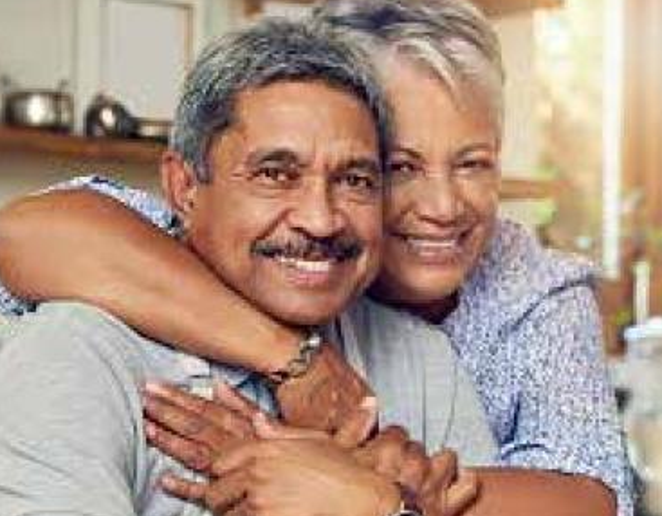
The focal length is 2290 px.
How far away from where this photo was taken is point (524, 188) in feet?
16.4

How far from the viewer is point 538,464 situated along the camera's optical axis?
2363 mm

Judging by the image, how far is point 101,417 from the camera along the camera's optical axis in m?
2.05

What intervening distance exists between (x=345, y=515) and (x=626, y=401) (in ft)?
9.80

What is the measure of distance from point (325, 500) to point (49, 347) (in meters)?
0.30

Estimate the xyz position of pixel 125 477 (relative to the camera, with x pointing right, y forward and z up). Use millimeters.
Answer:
(-185, 2059, -197)

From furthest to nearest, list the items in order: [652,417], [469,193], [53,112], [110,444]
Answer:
[652,417] → [53,112] → [469,193] → [110,444]

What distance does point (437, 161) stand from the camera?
237 cm

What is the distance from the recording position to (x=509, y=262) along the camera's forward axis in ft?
8.30

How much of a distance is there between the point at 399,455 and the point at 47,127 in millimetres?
2179

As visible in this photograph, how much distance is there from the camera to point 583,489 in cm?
231

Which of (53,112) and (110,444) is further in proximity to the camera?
(53,112)

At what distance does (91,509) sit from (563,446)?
2.02 ft

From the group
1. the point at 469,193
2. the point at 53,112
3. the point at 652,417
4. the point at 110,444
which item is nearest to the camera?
the point at 110,444

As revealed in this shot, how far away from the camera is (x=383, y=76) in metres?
2.36

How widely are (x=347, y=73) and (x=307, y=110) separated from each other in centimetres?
7

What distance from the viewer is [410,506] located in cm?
204

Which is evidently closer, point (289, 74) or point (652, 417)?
point (289, 74)

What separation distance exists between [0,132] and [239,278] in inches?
77.5

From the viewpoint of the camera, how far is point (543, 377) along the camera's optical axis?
2435 mm

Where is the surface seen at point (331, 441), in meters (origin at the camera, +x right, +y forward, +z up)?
(0.00, 2.09, -0.17)

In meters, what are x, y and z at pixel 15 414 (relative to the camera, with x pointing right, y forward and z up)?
(-0.28, 2.04, -0.14)
